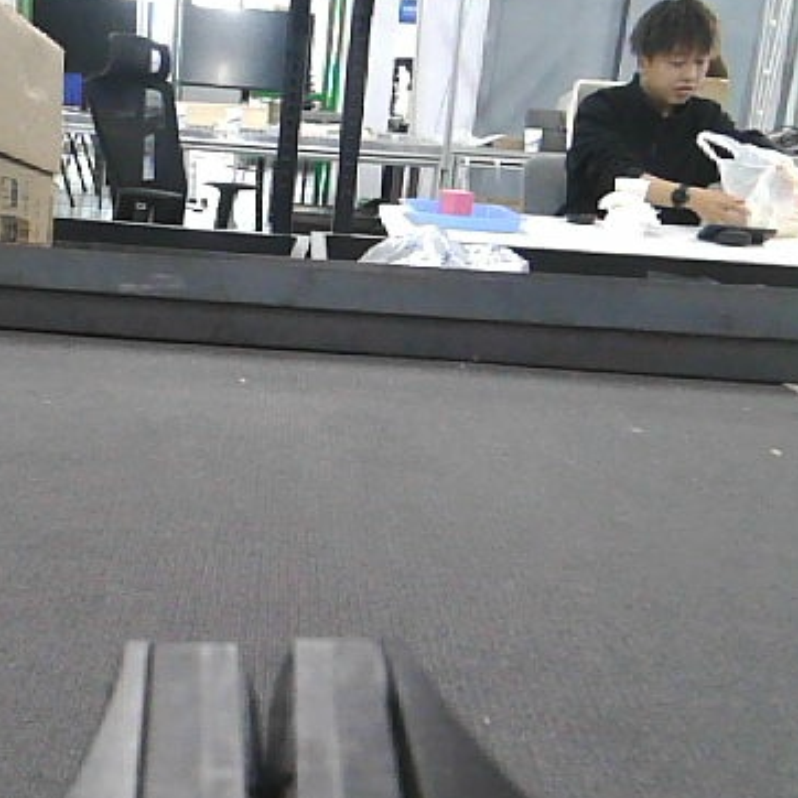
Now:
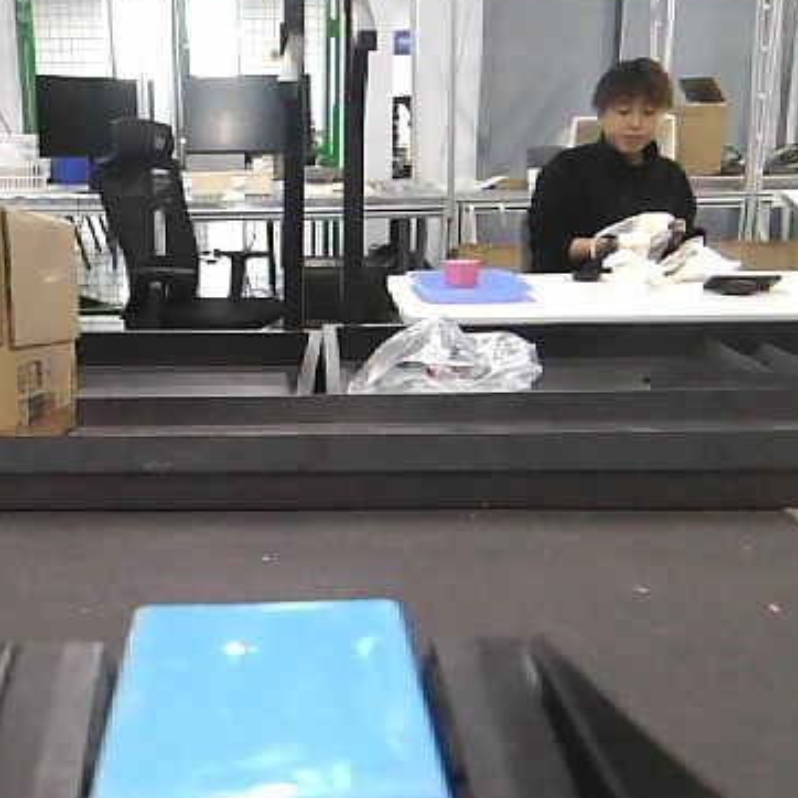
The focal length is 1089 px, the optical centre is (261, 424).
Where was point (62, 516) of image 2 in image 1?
[28, 334]
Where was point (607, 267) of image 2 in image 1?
[603, 209]
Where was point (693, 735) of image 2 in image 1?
[690, 538]
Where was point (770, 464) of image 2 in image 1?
[775, 333]
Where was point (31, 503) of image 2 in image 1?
out of view
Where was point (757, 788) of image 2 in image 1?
[758, 582]
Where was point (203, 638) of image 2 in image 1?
moved
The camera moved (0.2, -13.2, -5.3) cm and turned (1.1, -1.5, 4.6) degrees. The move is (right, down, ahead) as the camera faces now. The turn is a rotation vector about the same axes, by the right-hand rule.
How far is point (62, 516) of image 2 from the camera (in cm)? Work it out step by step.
Match in image 1: (28, 334)
Lens distortion: small
With the camera's turn undone = (28, 334) rotated by (-1.1, 1.5, -4.6) degrees = (52, 373)
Disparity in y = 373 - 516 = -143 px
Pixels from centre = 373 - 424 = -51 px
Depth = (focal length · move down - pixels from centre · move ahead) / disparity = (1089 · (-13.2) - (-51) · (-5.3)) / (-143) = (-14374.8 - 270.3) / (-143) = -14645.1 / (-143) = 102.4 cm
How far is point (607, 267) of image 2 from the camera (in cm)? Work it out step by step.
Match in image 1: (603, 209)
Lens distortion: small
With the camera's turn undone = (603, 209) rotated by (-1.1, 1.5, -4.6) degrees = (616, 201)
Disparity in y = 201 - 267 = -66 px
Pixels from centre = 201 - 424 = -223 px
Depth = (focal length · move down - pixels from centre · move ahead) / disparity = (1089 · (-13.2) - (-223) · (-5.3)) / (-66) = (-14374.8 - 1181.9) / (-66) = -15556.7 / (-66) = 235.7 cm
